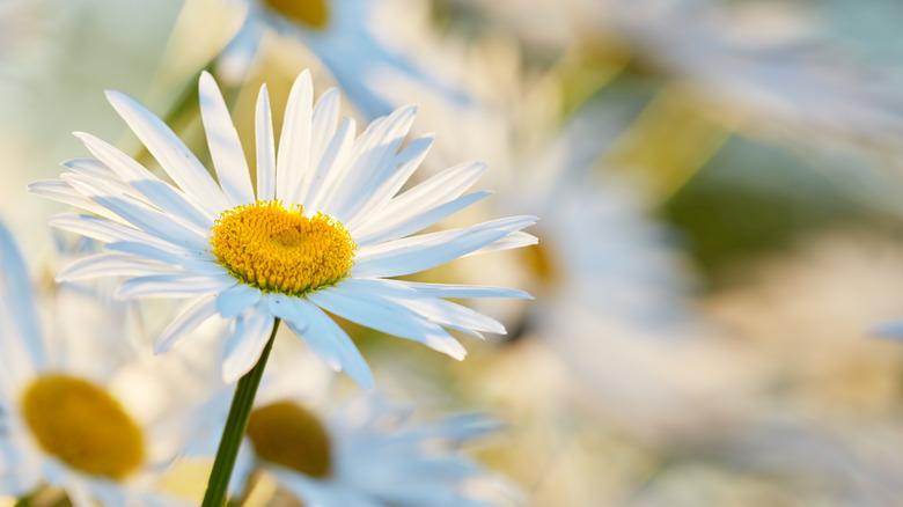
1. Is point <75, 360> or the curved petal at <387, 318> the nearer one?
The curved petal at <387, 318>.
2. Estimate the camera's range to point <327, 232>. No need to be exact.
24 cm.
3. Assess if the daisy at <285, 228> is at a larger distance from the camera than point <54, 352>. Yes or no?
No.
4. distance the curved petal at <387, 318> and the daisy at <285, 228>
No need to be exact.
3 cm.
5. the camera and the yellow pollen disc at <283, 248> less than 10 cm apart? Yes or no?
No.
